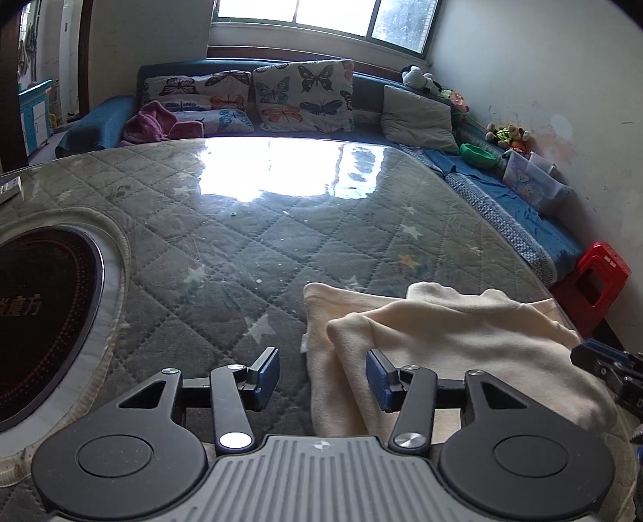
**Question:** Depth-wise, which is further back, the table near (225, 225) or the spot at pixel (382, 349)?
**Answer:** table near (225, 225)

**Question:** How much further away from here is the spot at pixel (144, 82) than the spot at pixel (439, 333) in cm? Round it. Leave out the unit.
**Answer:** 97

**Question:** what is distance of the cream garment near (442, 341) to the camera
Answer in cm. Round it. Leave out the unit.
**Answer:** 20

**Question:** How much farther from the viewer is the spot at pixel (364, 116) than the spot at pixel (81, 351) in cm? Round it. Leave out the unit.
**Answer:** 163

